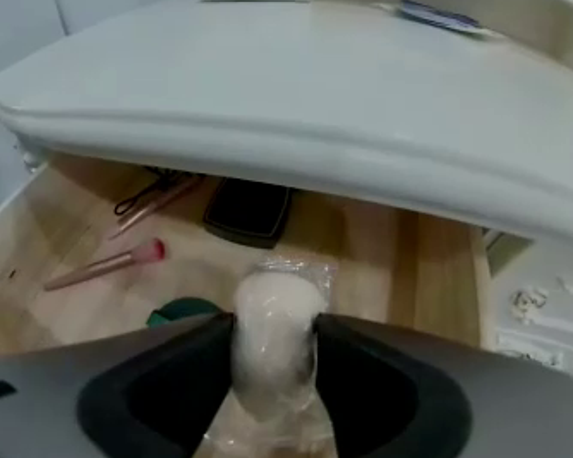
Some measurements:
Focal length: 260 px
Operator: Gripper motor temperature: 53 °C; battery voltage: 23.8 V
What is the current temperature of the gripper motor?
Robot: The gripper motor temperature is 53 °C.
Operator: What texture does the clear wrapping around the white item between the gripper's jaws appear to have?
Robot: Shiny and crinkled
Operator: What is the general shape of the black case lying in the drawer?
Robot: Square with rounded corners
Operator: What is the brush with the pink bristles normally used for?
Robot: It is normally used for applying makeup to the face.
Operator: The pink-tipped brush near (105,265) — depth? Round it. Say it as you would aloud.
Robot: nineteen centimetres
